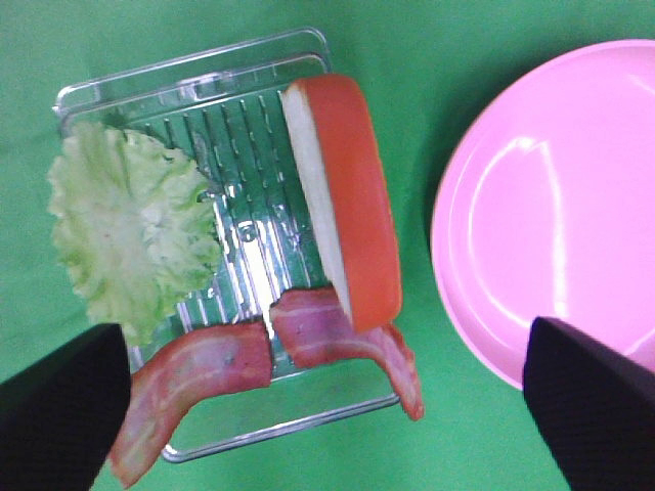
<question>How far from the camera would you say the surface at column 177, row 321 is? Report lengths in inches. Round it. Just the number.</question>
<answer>12</answer>
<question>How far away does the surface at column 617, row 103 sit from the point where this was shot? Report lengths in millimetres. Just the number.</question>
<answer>292</answer>
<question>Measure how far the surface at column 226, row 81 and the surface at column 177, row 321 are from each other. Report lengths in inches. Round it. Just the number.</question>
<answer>6</answer>
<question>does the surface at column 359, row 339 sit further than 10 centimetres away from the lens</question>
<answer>Yes</answer>
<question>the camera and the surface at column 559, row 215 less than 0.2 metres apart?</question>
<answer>No</answer>
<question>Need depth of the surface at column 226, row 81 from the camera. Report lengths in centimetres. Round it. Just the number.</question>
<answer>29</answer>
